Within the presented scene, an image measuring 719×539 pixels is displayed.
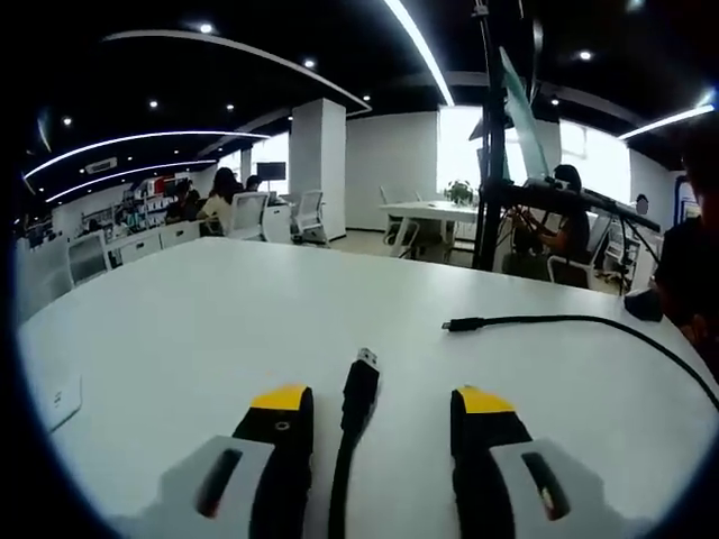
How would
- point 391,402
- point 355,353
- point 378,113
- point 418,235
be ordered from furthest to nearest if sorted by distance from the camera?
point 378,113 → point 418,235 → point 355,353 → point 391,402

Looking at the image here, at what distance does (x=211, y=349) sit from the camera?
0.488ft

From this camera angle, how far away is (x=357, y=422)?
0.097 m

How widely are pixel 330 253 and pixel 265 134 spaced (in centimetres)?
646.2

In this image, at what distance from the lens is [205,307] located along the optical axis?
0.211 m

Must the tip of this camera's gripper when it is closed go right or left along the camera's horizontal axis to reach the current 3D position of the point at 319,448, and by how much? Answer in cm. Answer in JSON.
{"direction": "left", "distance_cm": 2.5}

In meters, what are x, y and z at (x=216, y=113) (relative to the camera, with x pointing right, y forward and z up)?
(-3.265, 3.075, 3.264)

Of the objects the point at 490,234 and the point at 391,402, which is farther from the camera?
the point at 490,234

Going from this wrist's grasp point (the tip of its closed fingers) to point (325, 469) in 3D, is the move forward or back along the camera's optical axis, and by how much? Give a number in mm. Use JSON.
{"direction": "back", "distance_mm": 47}

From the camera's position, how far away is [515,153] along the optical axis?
3295 mm

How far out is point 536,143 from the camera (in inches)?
10.05

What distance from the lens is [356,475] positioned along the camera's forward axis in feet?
0.249

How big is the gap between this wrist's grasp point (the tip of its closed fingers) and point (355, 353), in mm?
41

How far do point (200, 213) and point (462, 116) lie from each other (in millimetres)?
4496

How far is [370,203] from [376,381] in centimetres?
497.9

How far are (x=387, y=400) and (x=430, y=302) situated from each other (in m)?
0.133

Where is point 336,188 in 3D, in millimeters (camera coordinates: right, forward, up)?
(-731, 3932, 1543)

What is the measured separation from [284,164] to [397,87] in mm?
2479

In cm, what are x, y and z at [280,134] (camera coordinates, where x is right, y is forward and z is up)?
(-256.1, 501.7, 370.8)

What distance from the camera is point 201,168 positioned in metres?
5.528

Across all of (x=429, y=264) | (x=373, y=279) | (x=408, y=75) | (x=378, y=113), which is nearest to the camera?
(x=373, y=279)

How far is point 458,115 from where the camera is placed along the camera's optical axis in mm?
3585

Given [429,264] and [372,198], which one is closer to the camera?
[429,264]

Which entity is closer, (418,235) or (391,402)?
(391,402)

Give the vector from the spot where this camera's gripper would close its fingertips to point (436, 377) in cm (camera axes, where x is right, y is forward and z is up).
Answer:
(4.0, 1.3, -1.4)

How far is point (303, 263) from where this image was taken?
35.9 cm

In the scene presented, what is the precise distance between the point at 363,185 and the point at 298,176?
1512 mm
